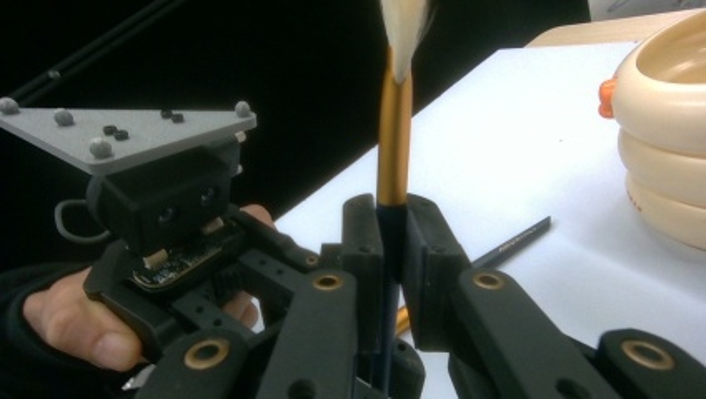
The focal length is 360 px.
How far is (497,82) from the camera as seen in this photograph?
466 millimetres

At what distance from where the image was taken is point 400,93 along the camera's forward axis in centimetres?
8.2

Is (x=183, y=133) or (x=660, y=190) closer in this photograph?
(x=183, y=133)

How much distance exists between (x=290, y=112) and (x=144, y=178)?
2.955 feet

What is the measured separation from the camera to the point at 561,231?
0.248 meters

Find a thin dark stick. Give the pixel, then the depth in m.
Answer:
[510,241], 0.256 m

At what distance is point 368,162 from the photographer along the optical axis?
0.480 m

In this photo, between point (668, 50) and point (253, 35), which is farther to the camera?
point (253, 35)

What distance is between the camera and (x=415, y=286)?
0.080m

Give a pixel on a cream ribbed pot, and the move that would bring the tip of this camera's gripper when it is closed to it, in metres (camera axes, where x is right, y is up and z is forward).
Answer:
(666, 125), offset (0.131, 0.040, 0.048)

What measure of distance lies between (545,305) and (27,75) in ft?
4.245

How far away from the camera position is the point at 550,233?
0.826 ft

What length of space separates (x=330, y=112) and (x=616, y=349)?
0.989 metres

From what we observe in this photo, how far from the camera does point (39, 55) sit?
0.948 m

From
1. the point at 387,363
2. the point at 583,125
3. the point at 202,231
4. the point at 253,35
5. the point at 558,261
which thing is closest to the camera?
the point at 387,363

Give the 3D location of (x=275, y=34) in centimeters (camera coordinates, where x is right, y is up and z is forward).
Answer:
(-19.8, 42.7, 92.9)

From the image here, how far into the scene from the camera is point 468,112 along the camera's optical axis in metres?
0.445

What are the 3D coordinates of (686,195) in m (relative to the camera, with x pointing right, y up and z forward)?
(0.164, 0.002, 0.176)

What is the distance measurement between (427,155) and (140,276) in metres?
0.332
